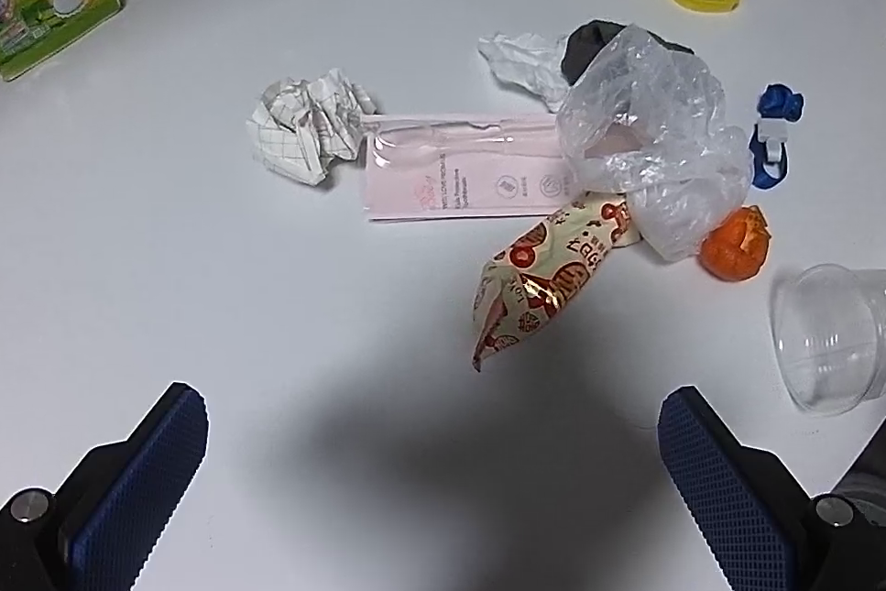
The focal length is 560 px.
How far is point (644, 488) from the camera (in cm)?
21.2
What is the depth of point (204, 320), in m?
0.256
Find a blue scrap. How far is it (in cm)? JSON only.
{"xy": [772, 131], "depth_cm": 30.9}
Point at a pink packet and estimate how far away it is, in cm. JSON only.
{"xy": [462, 180], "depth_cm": 28.7}
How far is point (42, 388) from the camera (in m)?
0.231
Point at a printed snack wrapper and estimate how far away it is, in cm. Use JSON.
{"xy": [539, 283], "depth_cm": 23.7}
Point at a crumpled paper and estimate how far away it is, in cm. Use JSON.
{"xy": [308, 131], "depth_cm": 27.4}
